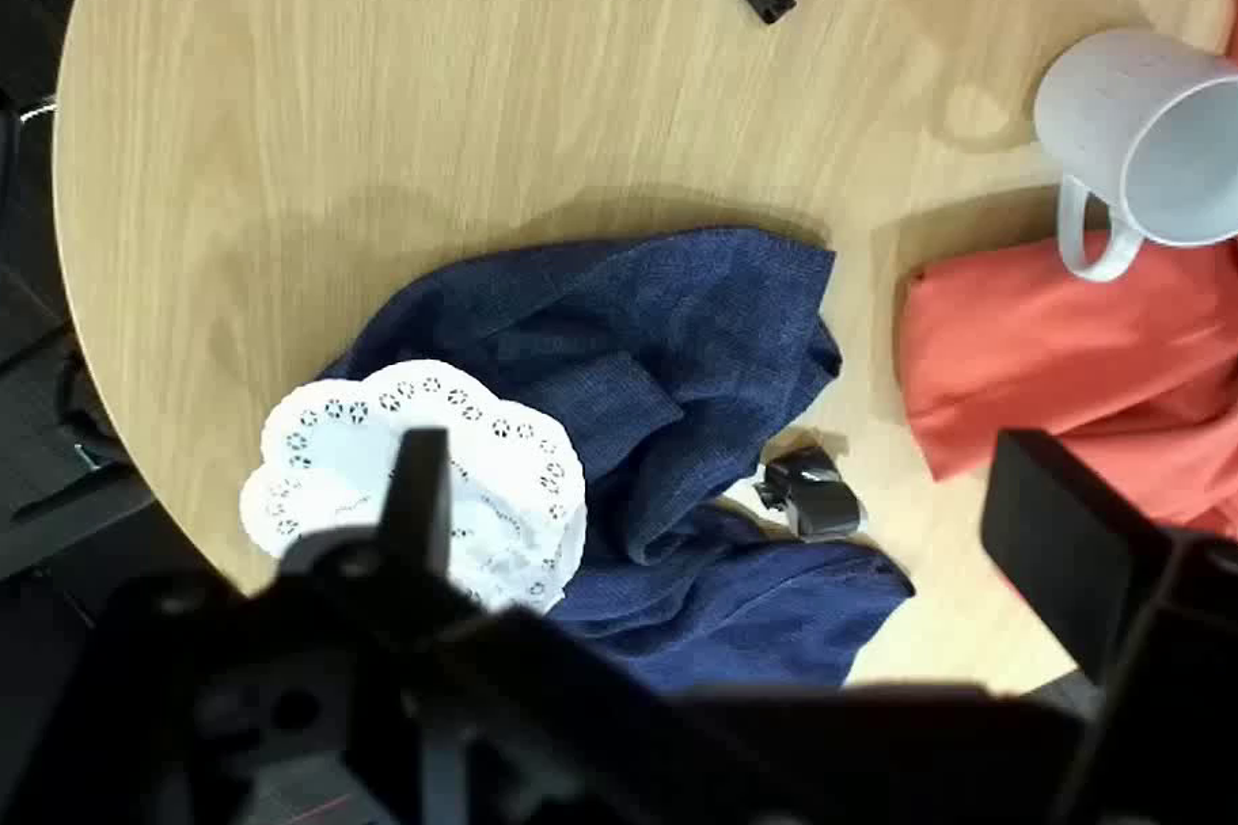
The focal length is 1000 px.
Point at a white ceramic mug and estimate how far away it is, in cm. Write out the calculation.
Location: (1168, 167)
Opposite edges: (1156, 34), (1197, 244)
Size in pixels = √((1197 - 1156)² + (244 - 34)²) = 214 px
Real size ≈ 11.4 cm
Depth = focal length × real size / size in pixels = 1000 × 11.4 / 214 = 53.3 cm
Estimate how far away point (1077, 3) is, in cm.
56.6
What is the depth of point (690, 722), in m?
0.082
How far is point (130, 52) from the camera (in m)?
0.599
